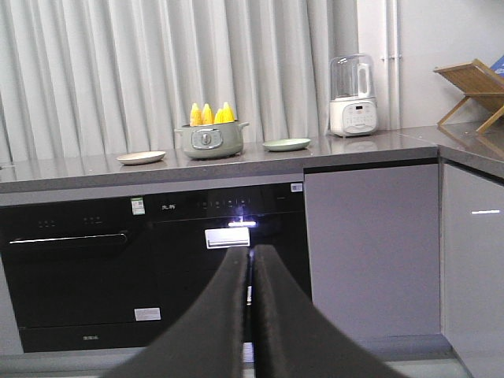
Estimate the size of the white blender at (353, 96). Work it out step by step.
Actual size ≈ 35.4 cm
Endpoints: (353, 55), (353, 135)
Apparent size = 135 - 55 = 80 px
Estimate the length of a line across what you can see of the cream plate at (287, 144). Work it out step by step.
Actual size ≈ 18.3 cm
Endpoints: (263, 144), (307, 144)
Apparent size = 307 - 263 = 44 px
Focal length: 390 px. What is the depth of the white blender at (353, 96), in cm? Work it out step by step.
Distance = focal length * actual size / apparent size = 390 * 35.4 / 80 = 172.6 cm
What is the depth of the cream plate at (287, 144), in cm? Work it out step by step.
Distance = focal length * actual size / apparent size = 390 * 18.3 / 44 = 162.2 cm
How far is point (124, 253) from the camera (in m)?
1.480
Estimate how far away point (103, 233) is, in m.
1.471
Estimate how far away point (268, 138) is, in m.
2.002
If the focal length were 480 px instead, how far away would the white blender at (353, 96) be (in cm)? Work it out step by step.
Distance = focal length * actual size / apparent size = 480 * 35.4 / 80 = 212.4 cm
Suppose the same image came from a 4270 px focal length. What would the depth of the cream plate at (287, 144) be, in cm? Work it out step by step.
Distance = focal length * actual size / apparent size = 4270 * 18.3 / 44 = 1775.9 cm
